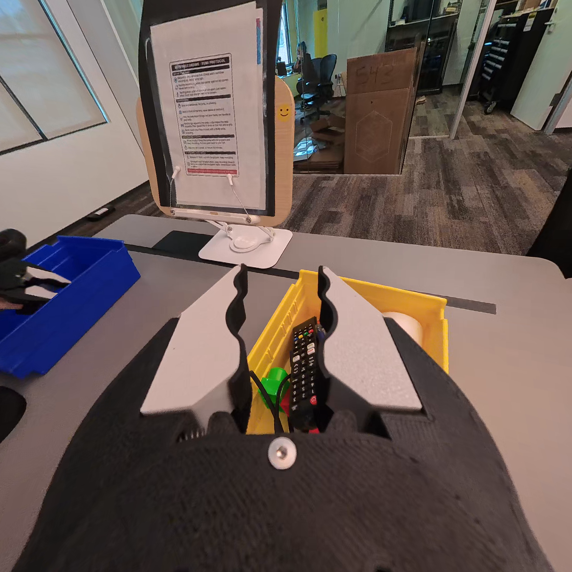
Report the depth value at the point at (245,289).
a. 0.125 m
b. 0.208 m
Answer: a. 0.125 m
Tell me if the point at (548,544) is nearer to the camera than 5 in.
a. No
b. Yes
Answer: a. No
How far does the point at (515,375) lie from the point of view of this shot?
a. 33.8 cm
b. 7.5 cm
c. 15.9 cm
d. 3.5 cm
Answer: a. 33.8 cm
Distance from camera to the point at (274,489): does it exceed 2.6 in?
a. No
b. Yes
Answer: a. No
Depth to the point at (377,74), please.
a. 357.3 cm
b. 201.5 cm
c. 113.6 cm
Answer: b. 201.5 cm
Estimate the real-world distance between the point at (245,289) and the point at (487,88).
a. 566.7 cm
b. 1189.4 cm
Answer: a. 566.7 cm
